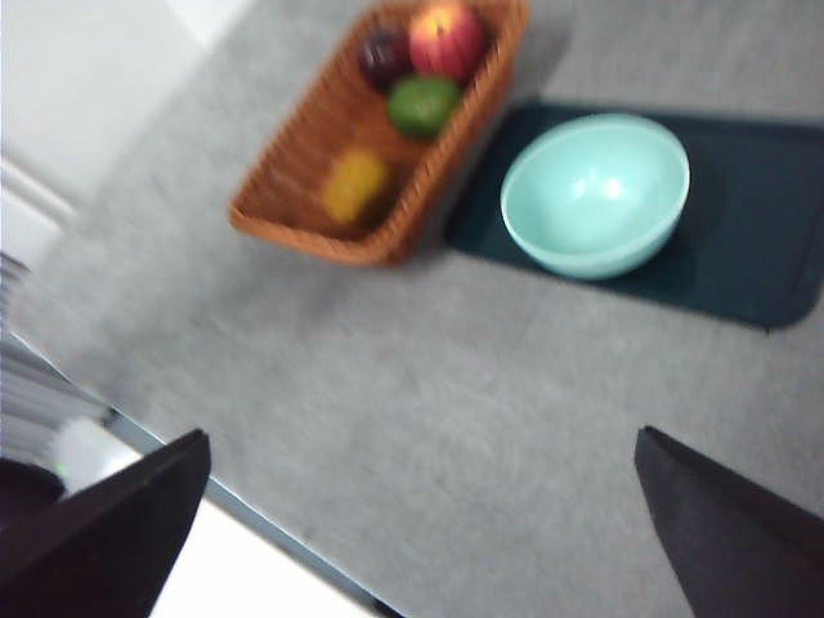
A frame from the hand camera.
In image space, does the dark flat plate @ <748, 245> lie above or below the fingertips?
above
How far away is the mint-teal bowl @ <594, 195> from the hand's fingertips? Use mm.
359
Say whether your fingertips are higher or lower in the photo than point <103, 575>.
higher
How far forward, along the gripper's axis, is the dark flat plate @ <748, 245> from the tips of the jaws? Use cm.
26.7
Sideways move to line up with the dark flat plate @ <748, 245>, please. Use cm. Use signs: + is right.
+21.4
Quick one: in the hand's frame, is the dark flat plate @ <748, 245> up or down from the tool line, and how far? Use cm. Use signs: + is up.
-2.9
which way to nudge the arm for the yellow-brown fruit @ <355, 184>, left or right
left
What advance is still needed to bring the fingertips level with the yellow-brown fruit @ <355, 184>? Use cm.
38.1
